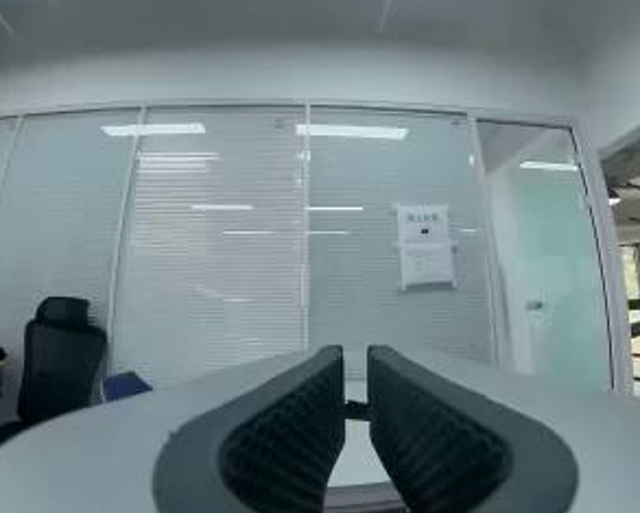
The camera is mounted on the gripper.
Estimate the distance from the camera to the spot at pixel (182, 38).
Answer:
1.93 m
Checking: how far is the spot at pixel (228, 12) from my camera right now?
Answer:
1.96 m
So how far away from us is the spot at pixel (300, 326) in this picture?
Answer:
1.74 m
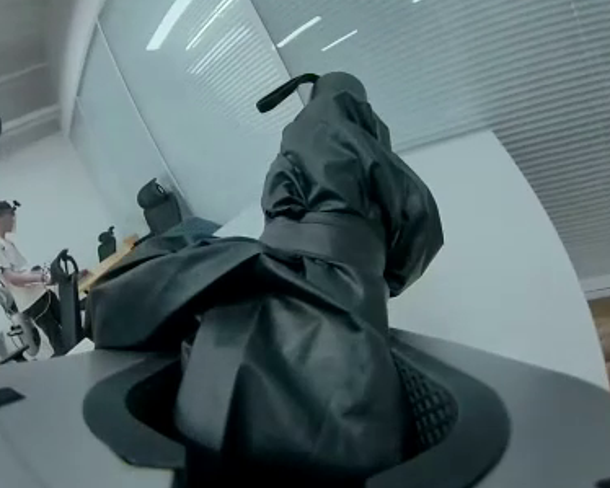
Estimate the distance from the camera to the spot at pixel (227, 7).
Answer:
0.65 m
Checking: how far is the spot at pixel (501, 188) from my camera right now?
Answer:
0.36 m
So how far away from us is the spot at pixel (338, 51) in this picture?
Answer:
0.63 m
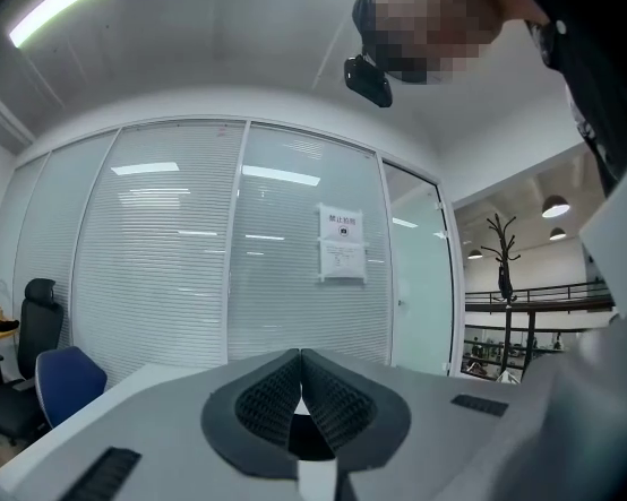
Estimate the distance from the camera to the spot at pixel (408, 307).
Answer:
1.25 m
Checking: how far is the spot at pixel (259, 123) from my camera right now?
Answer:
1.08 m
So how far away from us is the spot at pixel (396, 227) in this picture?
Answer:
1.34 m
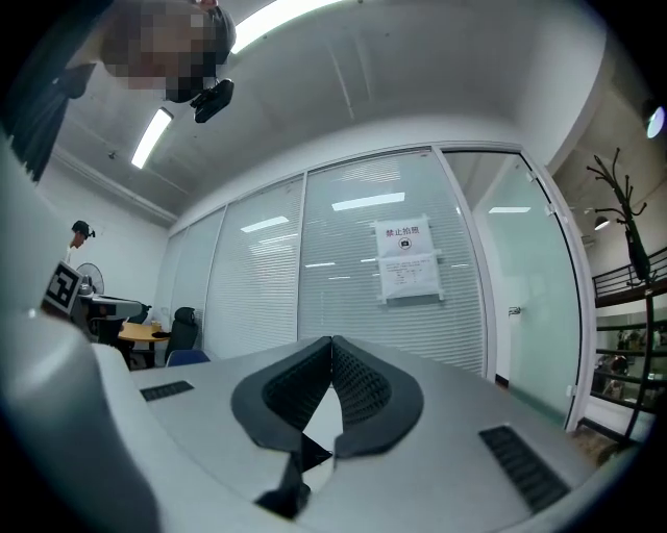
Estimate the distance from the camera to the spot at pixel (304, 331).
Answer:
0.90 m
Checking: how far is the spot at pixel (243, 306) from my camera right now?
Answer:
1.09 m
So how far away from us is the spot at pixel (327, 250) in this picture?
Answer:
1.00 m
